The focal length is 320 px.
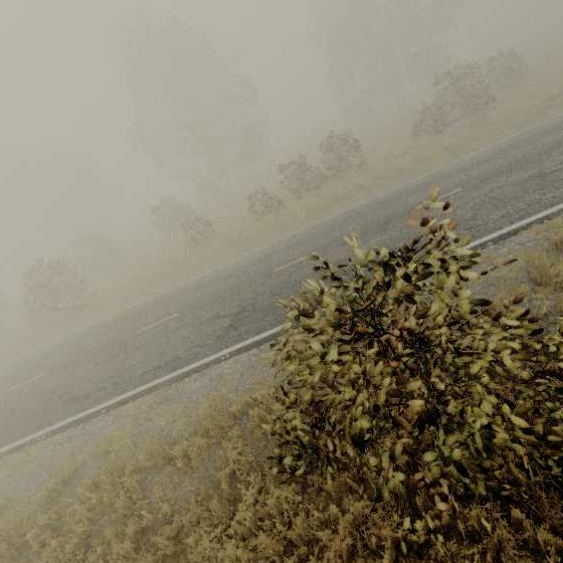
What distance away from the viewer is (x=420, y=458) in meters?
4.62

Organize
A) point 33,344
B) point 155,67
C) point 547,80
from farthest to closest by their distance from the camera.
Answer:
point 155,67 → point 547,80 → point 33,344

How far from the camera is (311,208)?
1756 cm

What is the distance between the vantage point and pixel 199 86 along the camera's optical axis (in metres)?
33.2

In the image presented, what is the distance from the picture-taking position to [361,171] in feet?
67.5

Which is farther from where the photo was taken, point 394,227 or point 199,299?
point 199,299

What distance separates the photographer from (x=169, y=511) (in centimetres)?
574

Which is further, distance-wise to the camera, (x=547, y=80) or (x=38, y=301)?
(x=547, y=80)

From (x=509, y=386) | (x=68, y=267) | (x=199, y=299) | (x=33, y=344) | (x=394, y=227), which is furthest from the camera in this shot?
(x=68, y=267)

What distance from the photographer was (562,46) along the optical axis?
105 ft

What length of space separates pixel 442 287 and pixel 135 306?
1497cm

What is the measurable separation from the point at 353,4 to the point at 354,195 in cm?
2576

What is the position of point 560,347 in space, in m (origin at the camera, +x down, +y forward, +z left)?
(0.68, 3.35, -2.88)

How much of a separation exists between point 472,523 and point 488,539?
15.8 inches

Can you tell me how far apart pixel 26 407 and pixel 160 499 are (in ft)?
26.0

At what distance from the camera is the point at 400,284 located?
2865mm

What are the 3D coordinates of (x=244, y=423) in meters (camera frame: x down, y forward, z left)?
(3.00, 6.73, 0.79)

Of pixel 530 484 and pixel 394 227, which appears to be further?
pixel 394 227
